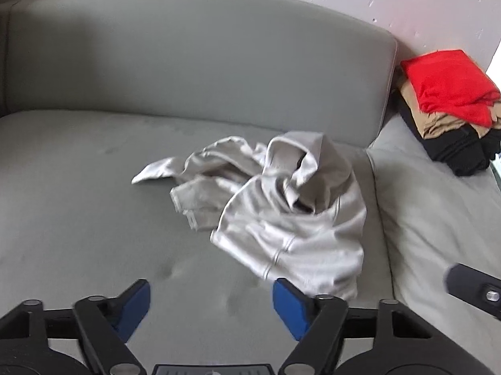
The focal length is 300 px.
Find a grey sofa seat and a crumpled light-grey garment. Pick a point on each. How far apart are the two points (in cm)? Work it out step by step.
Grey sofa seat: pixel (52, 219), depth ≈ 36.8 cm
Crumpled light-grey garment: pixel (272, 211), depth ≈ 37.2 cm
Gap in the image plane ≈ 29.6 cm
Depth gap = 37.2 - 36.8 = 0.4 cm
Straight-line distance = √(gap in the image plane² + depth gap²) = √(29.6² + 0.4²) = 29.6 cm
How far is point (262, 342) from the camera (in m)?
0.295
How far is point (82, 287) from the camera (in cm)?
31.5
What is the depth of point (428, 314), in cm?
31.1
